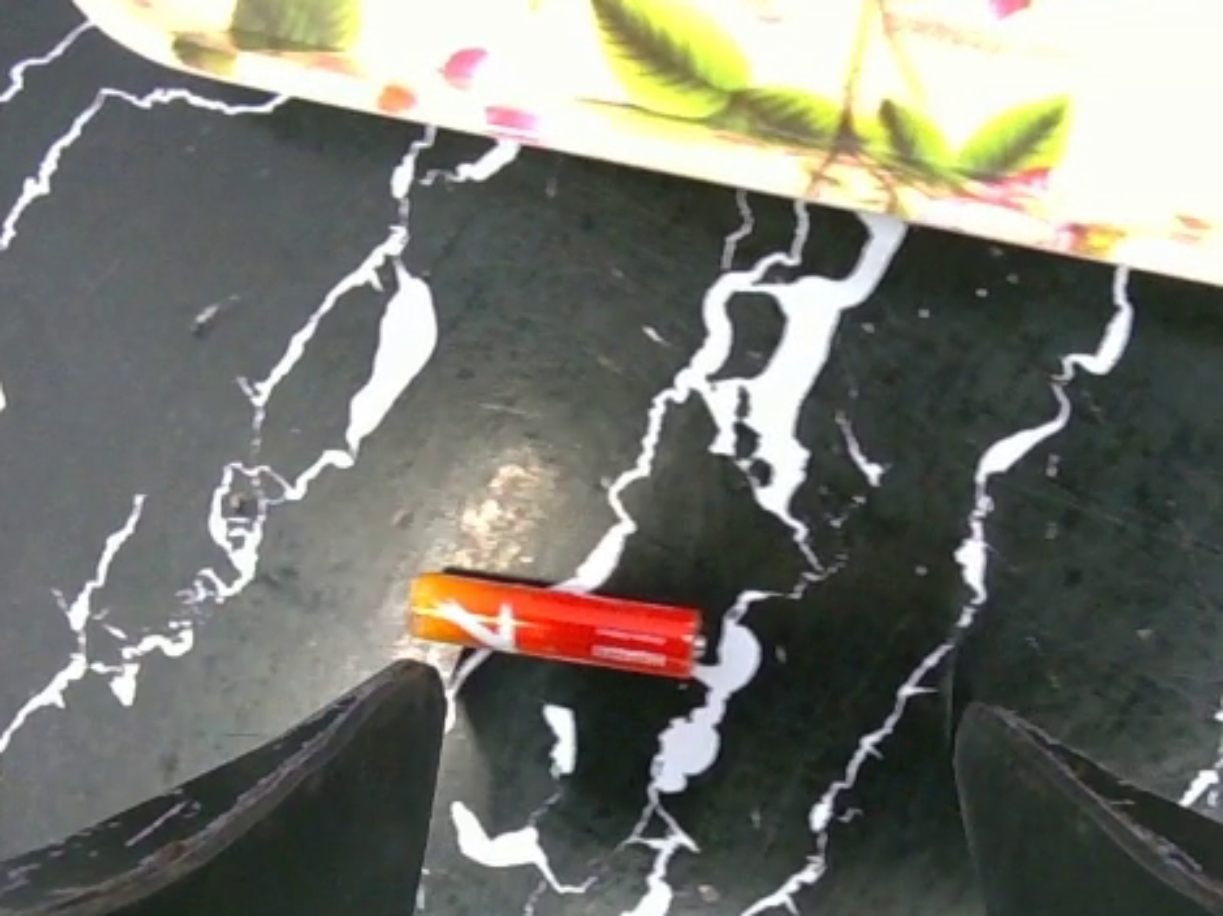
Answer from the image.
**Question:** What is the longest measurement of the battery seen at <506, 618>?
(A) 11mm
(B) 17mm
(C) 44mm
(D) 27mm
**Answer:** (C)

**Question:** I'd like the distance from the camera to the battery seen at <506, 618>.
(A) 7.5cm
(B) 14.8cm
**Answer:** (B)

